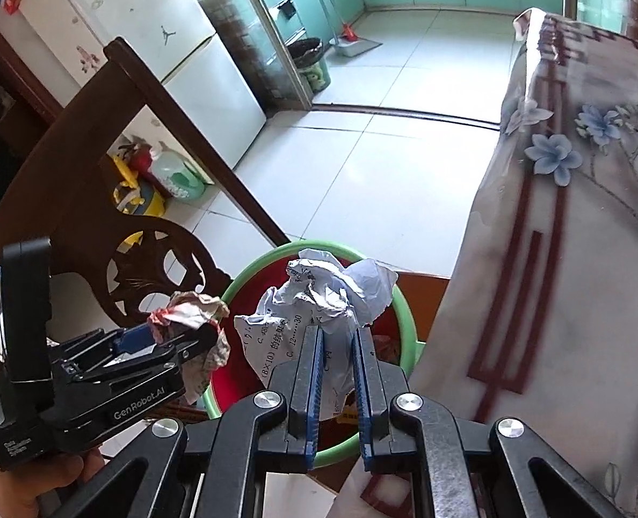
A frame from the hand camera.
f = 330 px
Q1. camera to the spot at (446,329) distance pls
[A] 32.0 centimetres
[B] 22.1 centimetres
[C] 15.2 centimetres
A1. B

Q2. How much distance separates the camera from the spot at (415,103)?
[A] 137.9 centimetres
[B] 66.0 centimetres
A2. A

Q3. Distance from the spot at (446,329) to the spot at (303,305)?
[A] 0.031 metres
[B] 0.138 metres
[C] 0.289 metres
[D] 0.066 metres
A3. B

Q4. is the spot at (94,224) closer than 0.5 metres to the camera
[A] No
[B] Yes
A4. B

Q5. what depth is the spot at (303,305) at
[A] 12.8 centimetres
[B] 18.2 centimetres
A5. A

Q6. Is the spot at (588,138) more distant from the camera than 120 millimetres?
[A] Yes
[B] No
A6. A

